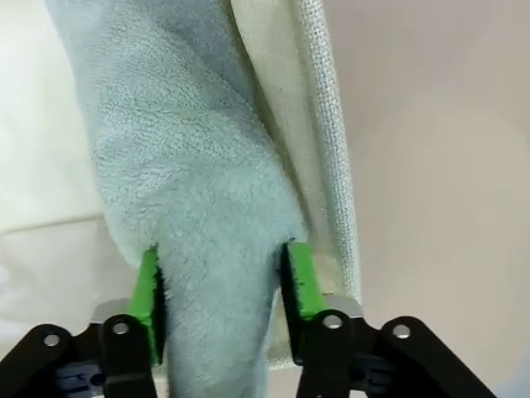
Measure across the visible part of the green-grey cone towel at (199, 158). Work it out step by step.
Physical span ≈ 6.6 cm
Edge pixels: (100, 192), (269, 135)
Span in pixels = √((269 − 100)² + (192 − 135)²) = 178 px
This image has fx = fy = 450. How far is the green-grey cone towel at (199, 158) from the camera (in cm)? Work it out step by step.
Depth = focal length × physical span / span in pixels = 450 × 6.6 / 178 = 16.7 cm
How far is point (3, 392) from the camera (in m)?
0.08
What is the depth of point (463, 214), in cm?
32.0
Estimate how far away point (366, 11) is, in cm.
25.0
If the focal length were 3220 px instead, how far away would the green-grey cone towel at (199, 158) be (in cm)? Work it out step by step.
Depth = focal length × physical span / span in pixels = 3220 × 6.6 / 178 = 119.4 cm
